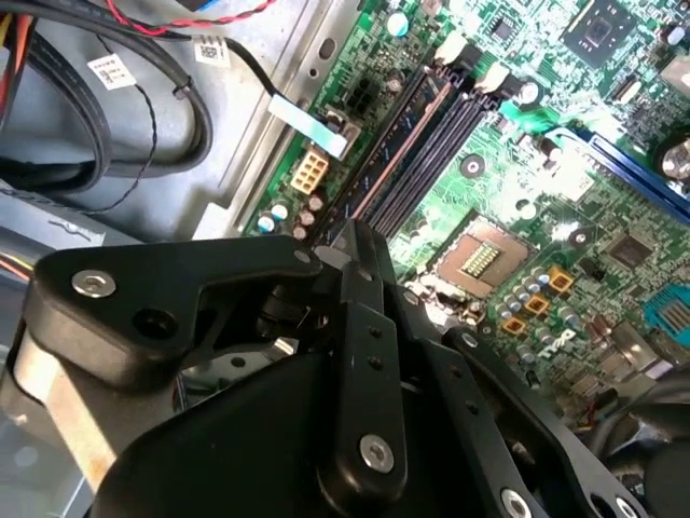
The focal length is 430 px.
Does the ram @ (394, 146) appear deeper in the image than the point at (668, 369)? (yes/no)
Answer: No
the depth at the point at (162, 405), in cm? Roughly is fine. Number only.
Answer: 7
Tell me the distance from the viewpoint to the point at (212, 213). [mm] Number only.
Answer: 222
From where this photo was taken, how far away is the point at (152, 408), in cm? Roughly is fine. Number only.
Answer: 7
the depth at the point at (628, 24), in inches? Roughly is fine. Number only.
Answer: 7
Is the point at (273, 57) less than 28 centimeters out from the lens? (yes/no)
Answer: Yes
